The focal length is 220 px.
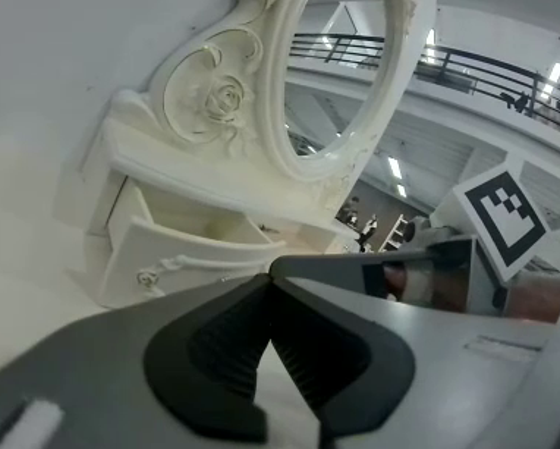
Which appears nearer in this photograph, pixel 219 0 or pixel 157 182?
pixel 157 182

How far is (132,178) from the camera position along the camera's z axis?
0.159m

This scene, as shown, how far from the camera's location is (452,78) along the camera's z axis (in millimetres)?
2213

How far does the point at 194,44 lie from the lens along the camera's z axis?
20.6cm

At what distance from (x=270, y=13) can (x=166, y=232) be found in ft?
1.095

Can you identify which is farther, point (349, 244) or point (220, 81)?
point (349, 244)

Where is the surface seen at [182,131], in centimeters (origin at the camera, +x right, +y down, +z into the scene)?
(-13.5, -12.4, 26.8)

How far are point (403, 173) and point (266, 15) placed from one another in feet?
17.014

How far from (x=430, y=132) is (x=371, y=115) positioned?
2.921 meters

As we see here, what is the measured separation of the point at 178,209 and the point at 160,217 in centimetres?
2.0

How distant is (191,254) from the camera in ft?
0.490

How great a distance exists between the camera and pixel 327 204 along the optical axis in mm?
727

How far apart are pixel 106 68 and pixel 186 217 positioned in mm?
212

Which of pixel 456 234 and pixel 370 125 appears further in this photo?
pixel 370 125

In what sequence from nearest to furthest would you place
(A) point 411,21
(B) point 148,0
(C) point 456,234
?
(C) point 456,234, (B) point 148,0, (A) point 411,21

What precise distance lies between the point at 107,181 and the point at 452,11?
228.35 inches

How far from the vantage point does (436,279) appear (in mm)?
130

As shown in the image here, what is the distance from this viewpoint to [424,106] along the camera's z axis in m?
2.297

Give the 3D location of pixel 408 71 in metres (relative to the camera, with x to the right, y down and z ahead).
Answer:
(0.549, -0.605, 0.703)

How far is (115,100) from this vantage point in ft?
0.650

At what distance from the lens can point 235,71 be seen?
0.866 feet

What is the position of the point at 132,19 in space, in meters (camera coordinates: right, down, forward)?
(-0.180, -0.236, 0.160)

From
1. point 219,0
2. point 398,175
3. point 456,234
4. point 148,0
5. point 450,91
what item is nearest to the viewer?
point 456,234
